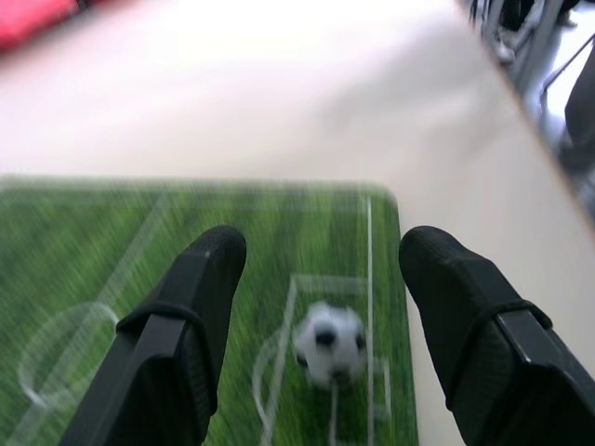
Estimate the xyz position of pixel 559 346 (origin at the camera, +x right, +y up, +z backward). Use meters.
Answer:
(0.045, -0.021, -0.062)

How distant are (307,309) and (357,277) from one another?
0.027m

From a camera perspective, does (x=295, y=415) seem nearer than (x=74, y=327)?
Yes

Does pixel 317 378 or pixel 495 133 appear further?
pixel 495 133

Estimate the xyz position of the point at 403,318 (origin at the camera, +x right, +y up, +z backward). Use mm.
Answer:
(41, -36, -141)

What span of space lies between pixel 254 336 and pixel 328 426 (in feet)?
0.144

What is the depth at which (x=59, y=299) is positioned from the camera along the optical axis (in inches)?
6.87

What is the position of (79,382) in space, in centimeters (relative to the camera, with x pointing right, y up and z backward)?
(-8.5, -6.1, -14.0)

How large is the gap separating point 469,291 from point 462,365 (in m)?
0.016

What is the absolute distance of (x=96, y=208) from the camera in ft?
0.752

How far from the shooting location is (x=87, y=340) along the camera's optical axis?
0.507ft

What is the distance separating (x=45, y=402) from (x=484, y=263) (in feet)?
0.521

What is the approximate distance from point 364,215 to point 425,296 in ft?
0.334

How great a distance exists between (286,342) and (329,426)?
3.4cm

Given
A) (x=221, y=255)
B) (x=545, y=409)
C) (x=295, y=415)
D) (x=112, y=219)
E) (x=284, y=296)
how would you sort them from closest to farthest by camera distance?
(x=545, y=409)
(x=221, y=255)
(x=295, y=415)
(x=284, y=296)
(x=112, y=219)

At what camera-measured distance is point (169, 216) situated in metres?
0.212

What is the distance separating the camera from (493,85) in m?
0.289

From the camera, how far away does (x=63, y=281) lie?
0.604ft

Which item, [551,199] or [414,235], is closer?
[414,235]

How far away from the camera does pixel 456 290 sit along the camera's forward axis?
74 mm

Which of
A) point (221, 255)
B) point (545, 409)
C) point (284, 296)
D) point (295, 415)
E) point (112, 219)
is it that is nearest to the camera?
point (545, 409)

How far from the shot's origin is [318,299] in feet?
0.505

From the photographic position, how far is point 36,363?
14.9 centimetres
